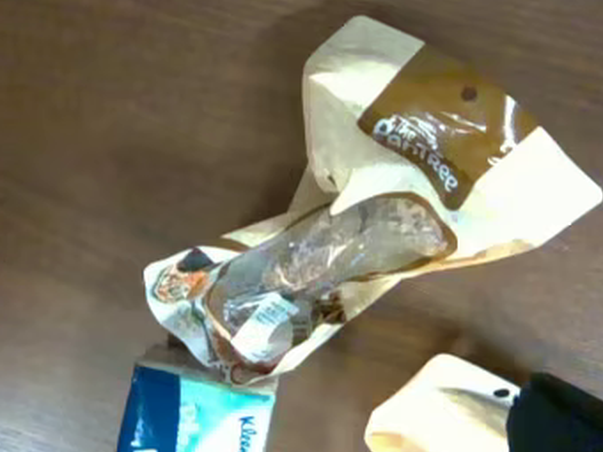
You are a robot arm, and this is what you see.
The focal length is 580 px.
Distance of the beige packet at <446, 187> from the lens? ~29.0 cm
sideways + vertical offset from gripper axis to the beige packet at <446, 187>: right by 10.9 cm, then down by 4.7 cm
